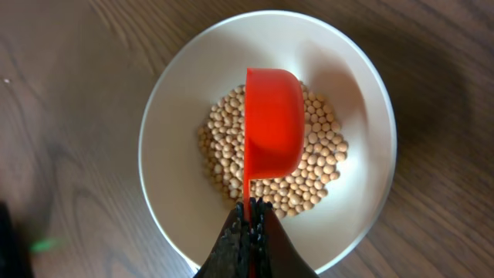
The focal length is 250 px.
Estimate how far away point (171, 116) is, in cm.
20.4
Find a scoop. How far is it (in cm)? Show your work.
Position in the image: (273, 89)
Edge pixels: (244, 143), (302, 145)
Span in the image = sqrt((302 - 244)^2 + (145 - 143)^2) = 58 px
Physical span ≈ 2.8 cm
Distance = focal length * physical span / span in the image = 250 * 2.8 / 58 = 12.1 cm
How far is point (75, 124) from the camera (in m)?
0.392
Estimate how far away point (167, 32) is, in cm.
33.2
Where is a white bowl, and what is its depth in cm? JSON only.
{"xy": [268, 38], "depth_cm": 17.5}
